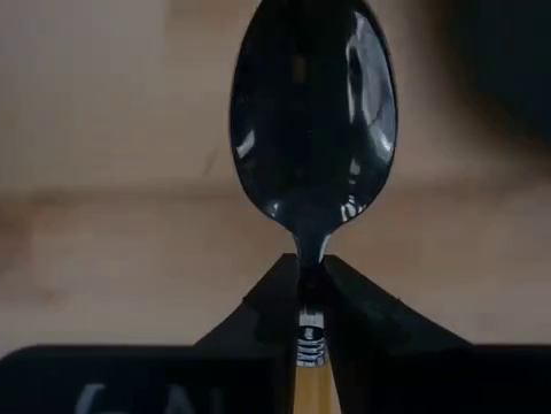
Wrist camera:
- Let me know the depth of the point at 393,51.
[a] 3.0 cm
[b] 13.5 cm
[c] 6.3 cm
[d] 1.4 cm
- b
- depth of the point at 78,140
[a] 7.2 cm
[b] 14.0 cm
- b
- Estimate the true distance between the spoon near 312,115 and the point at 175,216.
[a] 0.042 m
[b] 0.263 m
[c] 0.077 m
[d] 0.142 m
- c
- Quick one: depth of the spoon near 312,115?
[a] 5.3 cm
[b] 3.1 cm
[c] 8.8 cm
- c
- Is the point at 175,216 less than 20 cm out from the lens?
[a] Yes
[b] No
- a
